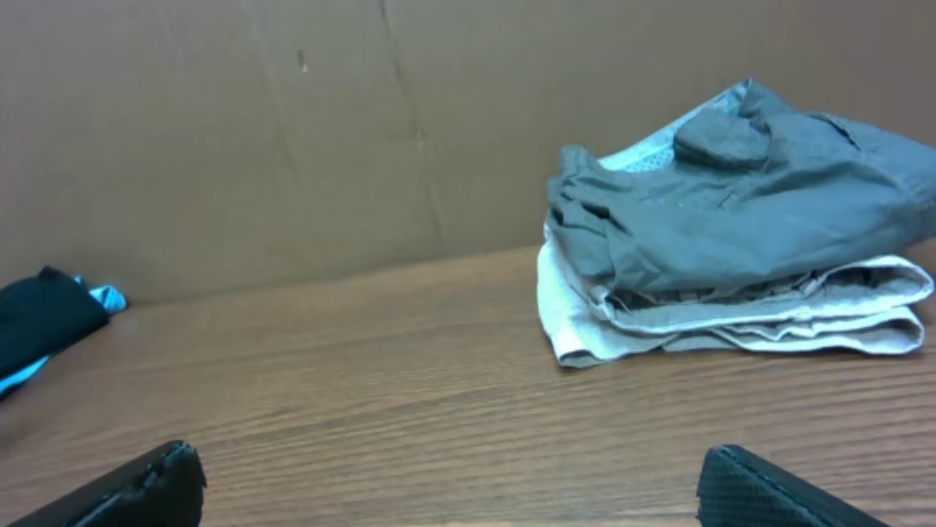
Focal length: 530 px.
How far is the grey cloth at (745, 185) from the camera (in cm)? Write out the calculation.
Actual size ≈ 28.1 cm
Endpoints: (553, 234), (914, 142)
Apparent size = √((914 − 553)² + (234 − 142)²) = 373 px
Depth = focal length × actual size ÷ apparent size = 530 × 28.1 ÷ 373 = 39.9 cm
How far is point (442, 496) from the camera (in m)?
0.326
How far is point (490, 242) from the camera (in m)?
0.659
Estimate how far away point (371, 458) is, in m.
0.368
